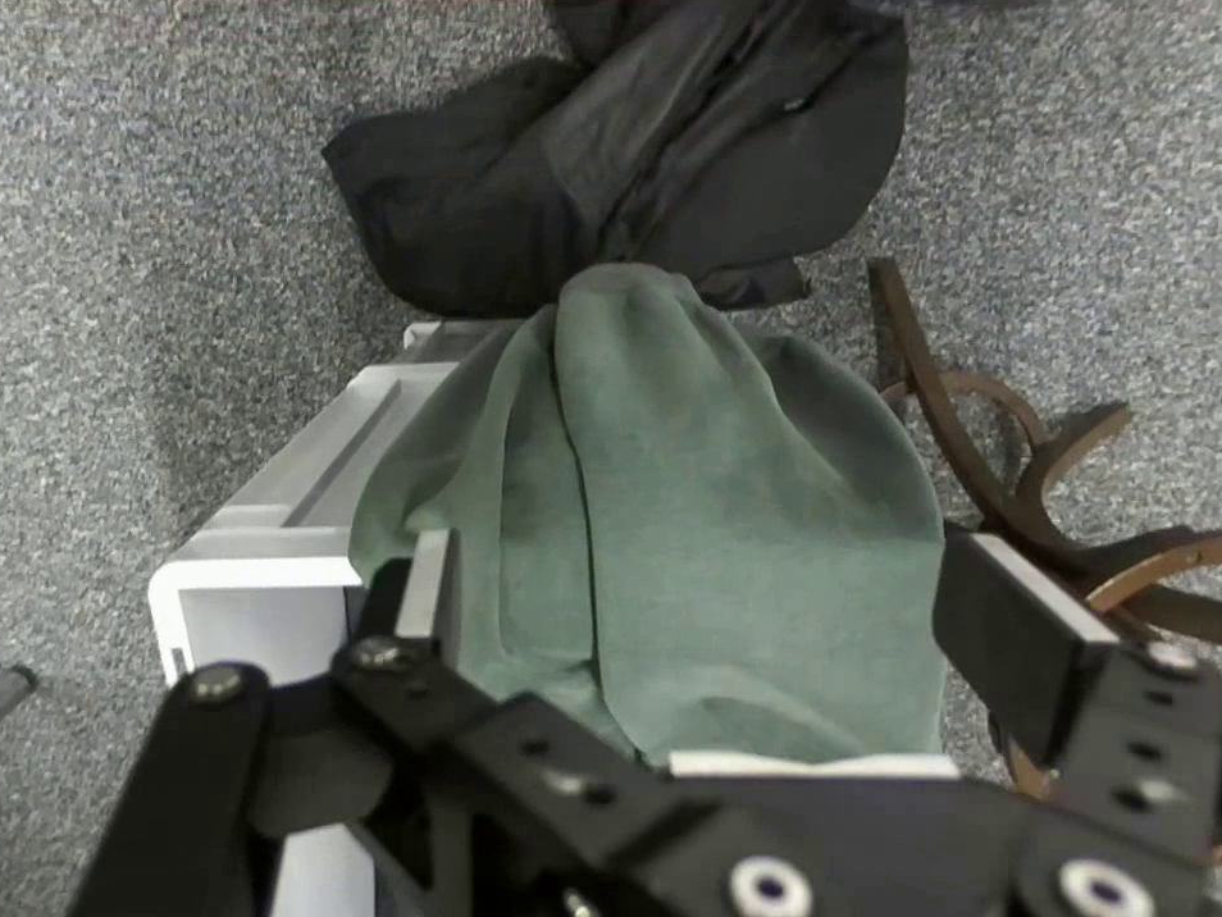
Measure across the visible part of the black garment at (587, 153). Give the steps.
True span ≈ 63.9 cm
Opposite edges: (327, 164), (899, 142)
Apparent span = √((899 − 327)² + (164 − 142)²) = 572 px
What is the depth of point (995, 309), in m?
1.097
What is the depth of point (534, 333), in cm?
56.7
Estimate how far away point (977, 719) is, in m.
1.280
